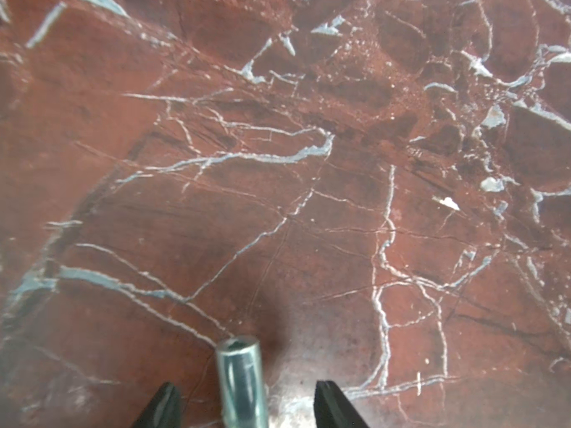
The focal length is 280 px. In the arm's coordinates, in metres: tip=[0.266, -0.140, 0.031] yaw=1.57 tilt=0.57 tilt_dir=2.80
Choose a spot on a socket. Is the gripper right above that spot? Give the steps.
Socket: at (244, 410)
Where the gripper would land: (244, 385)
Error right in the image ≈ 0.000 m
Error up in the image ≈ -0.008 m
Image right, in the arm's axes = (cos(yaw), sin(yaw)) = (cos(1.57), sin(1.57)) = (0.001, 1.000)
Image up, in the arm's axes = (-sin(yaw), cos(yaw)) = (-1.000, 0.001)
Move = error right × image right + error up × image up = 0.000 × (0.001, 1.000) + (-0.008) × (-1.000, 0.001) = (0.008, 0.000) m
Target = tip + move = (0.266, -0.140) + (0.008, 0.000) = (0.274, -0.140) m
Distance to move = √(0.008² + 0.000²) = 0.008 m
Lined up (within 0.02 m)? 0.008 < 0.02, so yes
